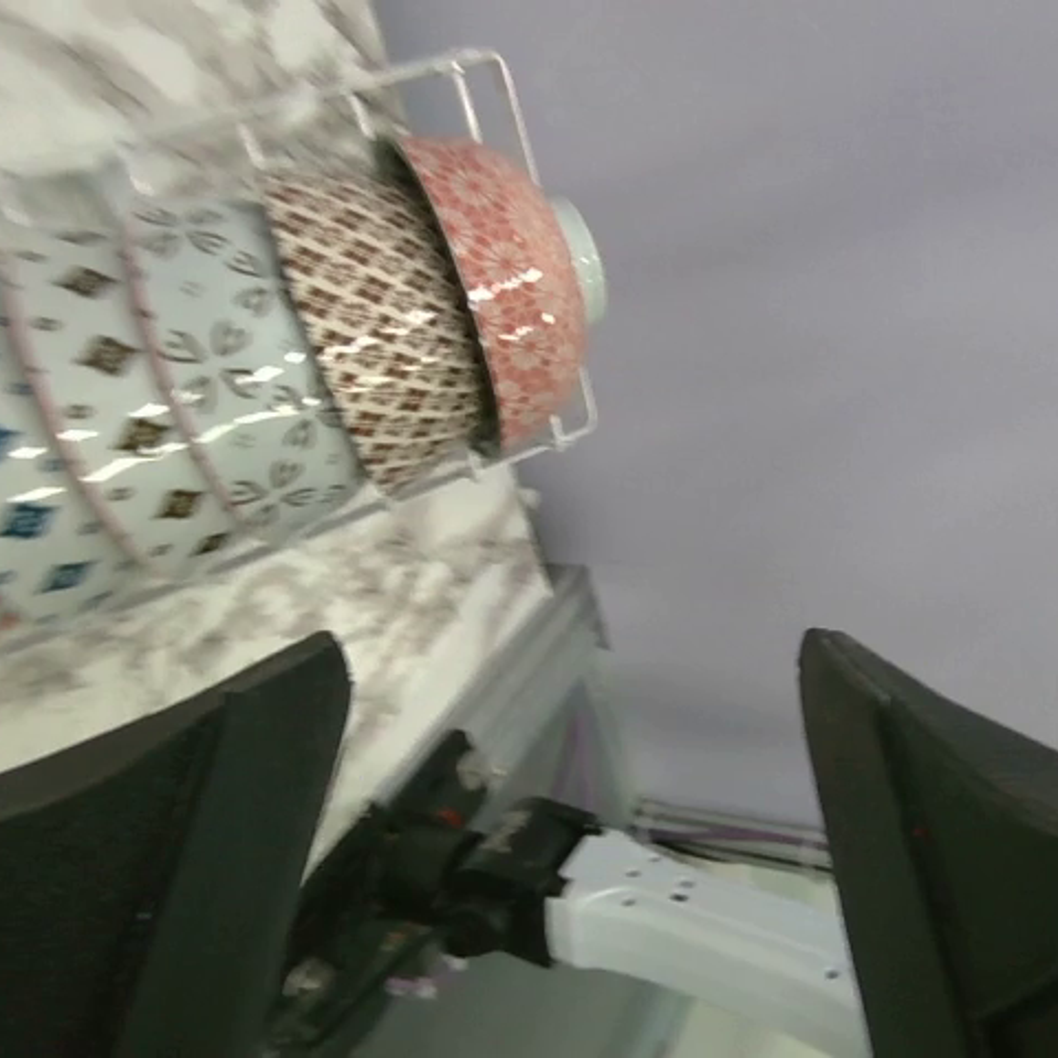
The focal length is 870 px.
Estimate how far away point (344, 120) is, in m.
0.53
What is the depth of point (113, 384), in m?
0.23
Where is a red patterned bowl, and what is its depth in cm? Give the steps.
Pixel: (521, 247)
Opposite edges: (475, 144), (567, 401)
Apparent span = sqrt((567 - 475)^2 + (401 - 144)^2) = 273 px
Real span: about 8.9 cm
Distance = focal length * real span / apparent span = 870 * 8.9 / 273 = 28.4 cm
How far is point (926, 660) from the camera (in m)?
0.67
